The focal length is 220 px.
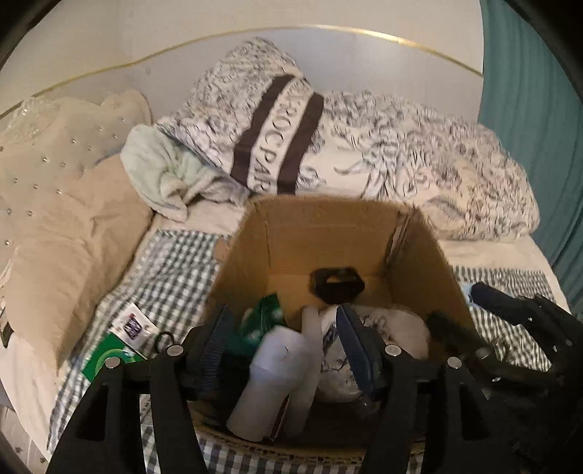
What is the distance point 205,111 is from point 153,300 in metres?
0.448

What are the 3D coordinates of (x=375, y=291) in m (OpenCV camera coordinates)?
(0.150, 0.066, 0.339)

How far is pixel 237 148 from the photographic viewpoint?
388 millimetres

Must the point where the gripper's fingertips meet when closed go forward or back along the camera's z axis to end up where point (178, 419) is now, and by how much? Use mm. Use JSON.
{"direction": "back", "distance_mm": 87}

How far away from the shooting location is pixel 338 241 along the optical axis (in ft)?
1.031

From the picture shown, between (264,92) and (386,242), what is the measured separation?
38.1 cm

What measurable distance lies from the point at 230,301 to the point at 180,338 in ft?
0.480

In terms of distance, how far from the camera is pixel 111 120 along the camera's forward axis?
80.4 centimetres

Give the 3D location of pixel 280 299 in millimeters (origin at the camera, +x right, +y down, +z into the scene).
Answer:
(-3, 74, 339)

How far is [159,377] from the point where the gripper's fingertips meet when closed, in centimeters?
8.4

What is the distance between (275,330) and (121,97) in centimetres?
150.8

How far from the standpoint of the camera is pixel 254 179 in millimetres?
410

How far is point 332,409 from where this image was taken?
21.2 cm

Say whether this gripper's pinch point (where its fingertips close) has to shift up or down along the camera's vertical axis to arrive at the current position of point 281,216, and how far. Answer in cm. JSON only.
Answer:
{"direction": "up", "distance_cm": 8.0}

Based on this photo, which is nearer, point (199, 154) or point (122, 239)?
point (122, 239)

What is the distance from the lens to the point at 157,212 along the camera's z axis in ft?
1.566

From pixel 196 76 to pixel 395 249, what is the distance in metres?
1.319

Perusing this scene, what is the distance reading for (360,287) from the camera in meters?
0.324

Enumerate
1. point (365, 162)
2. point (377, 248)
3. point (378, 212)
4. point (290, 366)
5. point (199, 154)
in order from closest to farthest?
point (290, 366) < point (378, 212) < point (377, 248) < point (365, 162) < point (199, 154)

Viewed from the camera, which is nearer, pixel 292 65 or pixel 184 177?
pixel 184 177

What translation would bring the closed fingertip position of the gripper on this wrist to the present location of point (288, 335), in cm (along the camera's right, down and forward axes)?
(0.5, 3.0, 3.1)

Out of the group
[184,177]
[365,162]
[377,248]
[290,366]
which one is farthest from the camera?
[184,177]

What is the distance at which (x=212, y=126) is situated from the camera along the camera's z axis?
0.405m

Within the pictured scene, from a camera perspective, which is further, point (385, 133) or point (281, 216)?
point (385, 133)

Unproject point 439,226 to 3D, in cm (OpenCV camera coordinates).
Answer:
(34.3, -5.3, 40.3)

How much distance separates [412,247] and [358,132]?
258 mm

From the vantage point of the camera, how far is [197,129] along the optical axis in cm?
40.6
